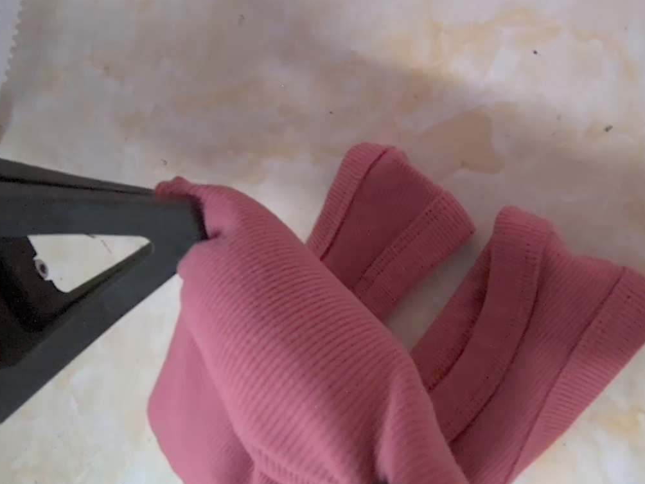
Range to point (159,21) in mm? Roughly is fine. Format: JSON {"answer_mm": 327}
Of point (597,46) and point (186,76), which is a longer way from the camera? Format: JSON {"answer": "point (186,76)"}
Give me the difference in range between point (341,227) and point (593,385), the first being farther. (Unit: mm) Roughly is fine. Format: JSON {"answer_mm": 51}
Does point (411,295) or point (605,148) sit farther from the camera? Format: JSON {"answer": "point (411,295)"}
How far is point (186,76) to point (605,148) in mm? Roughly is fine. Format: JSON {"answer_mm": 252}
